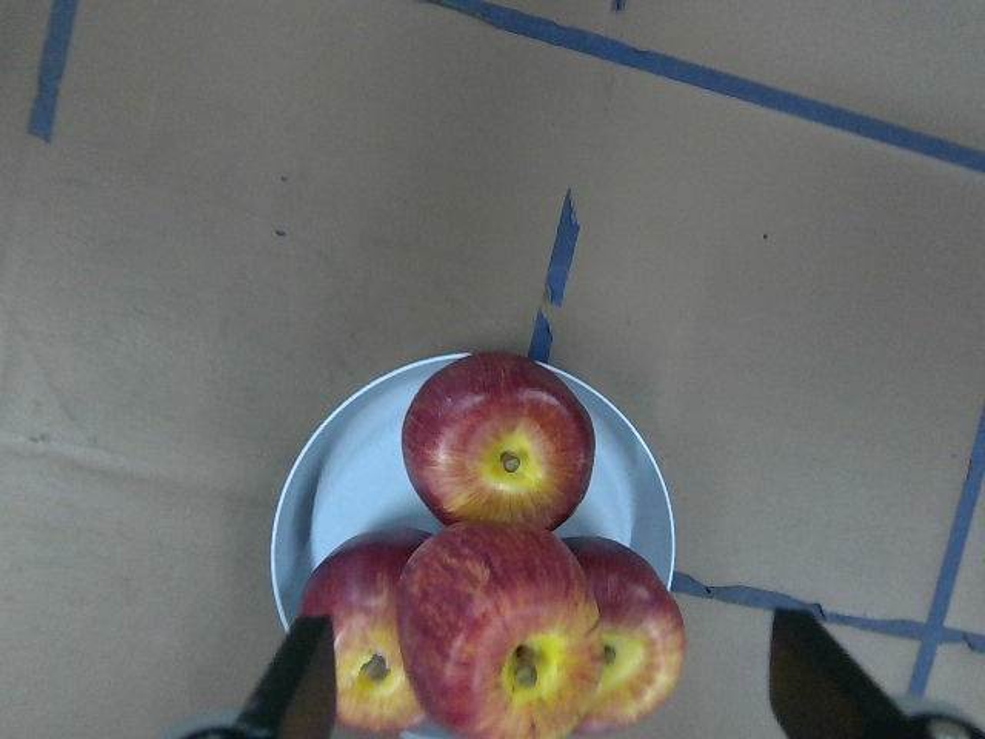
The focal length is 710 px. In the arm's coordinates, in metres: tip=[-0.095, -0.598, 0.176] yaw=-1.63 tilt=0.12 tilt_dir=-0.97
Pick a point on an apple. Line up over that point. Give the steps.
Apple: at (497, 611)
Where the gripper would land: (517, 554)
Error right in the image: about -0.007 m
Error up in the image: about -0.014 m
Image right, in the arm's axes = (cos(yaw), sin(yaw)) = (cos(-1.63), sin(-1.63)) = (-0.059, -0.998)
Image up, in the arm's axes = (-sin(yaw), cos(yaw)) = (0.998, -0.059)
Move = error right * image right + error up * image up = -0.007 * (-0.059, -0.998) + (-0.014) * (0.998, -0.059) = (-0.014, 0.008) m
New position = tip + move = (-0.095, -0.598) + (-0.014, 0.008) = (-0.109, -0.590) m
Length of the move = sqrt((-0.014)^2 + 0.008^2) = 0.016 m
Lined up to begin with (within 0.02 m)? 0.016 < 0.02, so yes
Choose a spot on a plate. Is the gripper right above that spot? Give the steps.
Plate: at (347, 488)
Where the gripper would land: (517, 554)
Error right in the image: about -0.065 m
Error up in the image: about 0.001 m
Image right, in the arm's axes = (cos(yaw), sin(yaw)) = (cos(-1.63), sin(-1.63)) = (-0.059, -0.998)
Image up, in the arm's axes = (-sin(yaw), cos(yaw)) = (0.998, -0.059)
Move = error right * image right + error up * image up = -0.065 * (-0.059, -0.998) + 0.001 * (0.998, -0.059) = (0.005, 0.065) m
New position = tip + move = (-0.095, -0.598) + (0.005, 0.065) = (-0.090, -0.533) m
Length of the move = sqrt(0.005^2 + 0.065^2) = 0.065 m
Lined up (within 0.02 m)? 0.065 >= 0.02, so no
